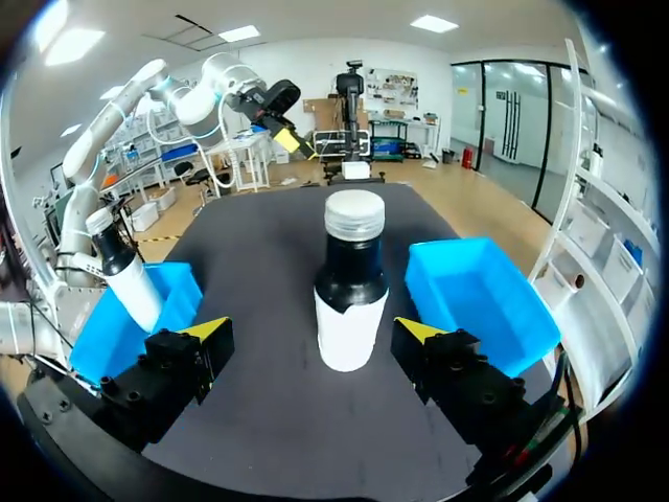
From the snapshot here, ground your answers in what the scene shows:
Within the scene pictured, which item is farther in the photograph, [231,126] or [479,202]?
[231,126]

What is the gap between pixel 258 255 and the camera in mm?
422

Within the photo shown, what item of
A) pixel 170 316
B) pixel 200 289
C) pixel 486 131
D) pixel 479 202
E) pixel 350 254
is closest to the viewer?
pixel 350 254

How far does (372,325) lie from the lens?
182 millimetres

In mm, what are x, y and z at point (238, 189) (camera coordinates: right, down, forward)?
(-1152, -760, 2844)

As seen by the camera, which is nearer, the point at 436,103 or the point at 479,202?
the point at 479,202

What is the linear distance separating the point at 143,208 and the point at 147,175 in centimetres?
201.3

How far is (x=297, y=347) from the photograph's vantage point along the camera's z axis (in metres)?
0.261

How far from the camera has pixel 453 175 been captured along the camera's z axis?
311.1cm

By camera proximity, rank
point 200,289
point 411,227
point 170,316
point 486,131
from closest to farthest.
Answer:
point 170,316 < point 200,289 < point 411,227 < point 486,131

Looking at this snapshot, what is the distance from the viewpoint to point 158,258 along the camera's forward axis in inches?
65.09

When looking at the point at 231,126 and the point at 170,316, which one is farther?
the point at 231,126

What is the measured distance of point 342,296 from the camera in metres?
0.160

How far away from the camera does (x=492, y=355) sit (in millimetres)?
205

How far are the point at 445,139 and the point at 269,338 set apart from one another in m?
5.738

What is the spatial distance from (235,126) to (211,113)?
3914 mm

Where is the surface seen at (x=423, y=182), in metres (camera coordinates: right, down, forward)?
(1.431, -0.879, 2.805)

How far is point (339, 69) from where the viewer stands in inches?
130.72

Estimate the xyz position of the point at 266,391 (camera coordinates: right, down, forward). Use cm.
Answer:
(-6.5, 17.0, 21.0)

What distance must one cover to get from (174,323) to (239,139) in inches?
104.49

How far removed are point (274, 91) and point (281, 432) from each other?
0.522 metres

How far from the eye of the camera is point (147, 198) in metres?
2.887

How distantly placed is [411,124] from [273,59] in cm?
314.2
